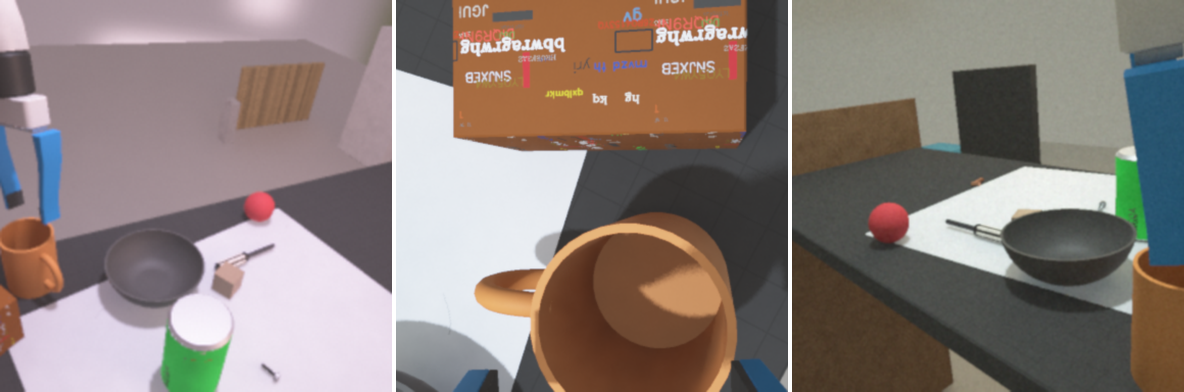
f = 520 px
Question: Compute the depth of the box located at 600,73 in camera coordinates. (Unit: centimetres)
Answer: 19.0 centimetres

Question: Does the surface at 767,182 or the surface at 480,4 sit farther from the camera?
Answer: the surface at 767,182

Question: Say whether the mug located at 627,308 is located less than 10 centimetres from the camera that shot this.
Answer: no

Question: What's the distance between the mug located at 627,308 and the box located at 600,73 (centimetres)?
Answer: 12.5 centimetres

Question: Can you tell how far the surface at 531,238 is from the camera (centimetres)?
Answer: 27.7 centimetres

Question: Quick one: the surface at 604,112 or the surface at 632,255, which is farther out from the camera?
Answer: the surface at 632,255

Question: What is the distance between the camera and the surface at 601,355 (centimetres)?
Answer: 22.6 centimetres

